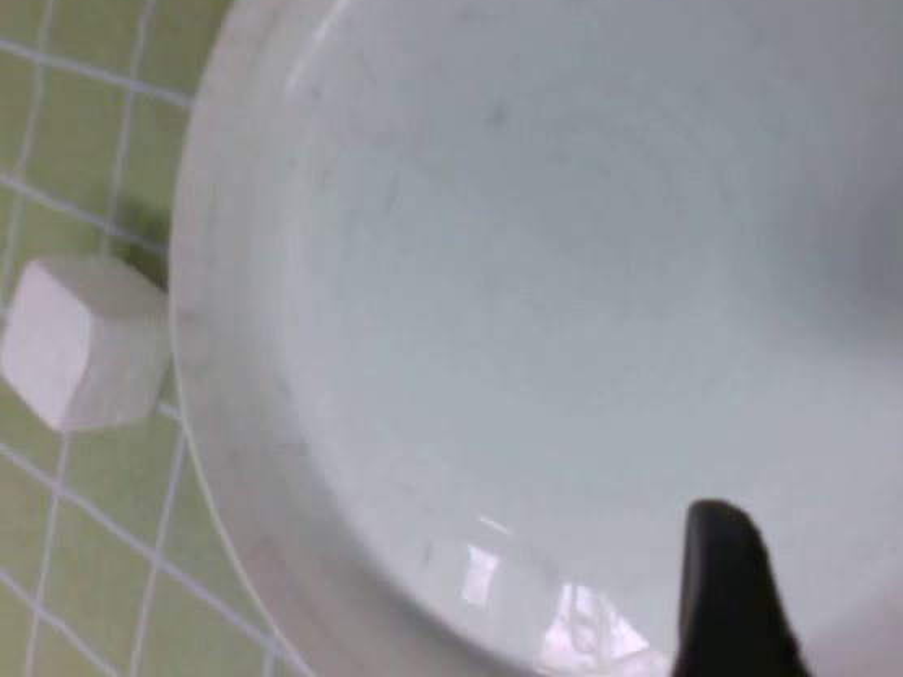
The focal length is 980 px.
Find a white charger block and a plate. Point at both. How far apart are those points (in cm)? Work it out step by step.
White charger block: at (85, 348), depth ≈ 23.1 cm
Plate: at (601, 213), depth ≈ 18.6 cm
Gap across the image ≈ 11.9 cm
Depth gap = 23.1 - 18.6 = 4.5 cm
Straight-line distance = √(gap across the image² + depth gap²) = √(11.9² + 4.5²) = 12.7 cm
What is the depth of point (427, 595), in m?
0.212
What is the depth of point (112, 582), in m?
0.274
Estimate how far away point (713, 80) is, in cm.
17.4
